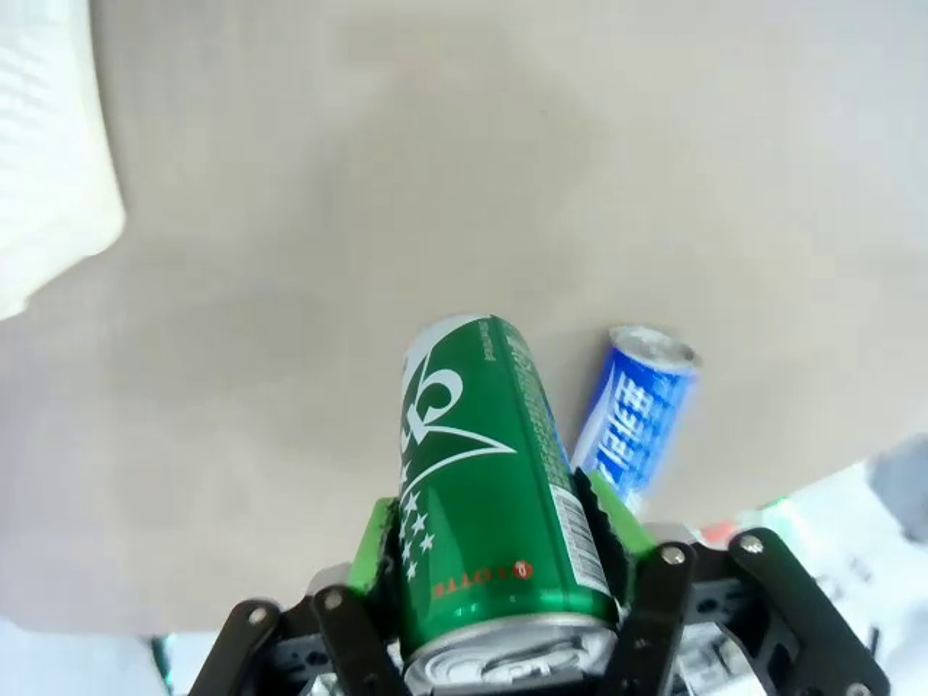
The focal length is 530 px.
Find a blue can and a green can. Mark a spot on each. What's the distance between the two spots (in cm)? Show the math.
Blue can: at (648, 373), depth ≈ 26.9 cm
Green can: at (508, 601), depth ≈ 8.9 cm
Offset in the image plane ≈ 9.7 cm
Depth offset = 26.9 − 8.9 = 18.0 cm
Distance = √(offset in the image plane² + depth offset²) = √(9.7² + 18.0²) = 20.4 cm
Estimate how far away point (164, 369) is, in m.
0.28
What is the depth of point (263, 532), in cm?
34.5
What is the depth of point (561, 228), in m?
0.27
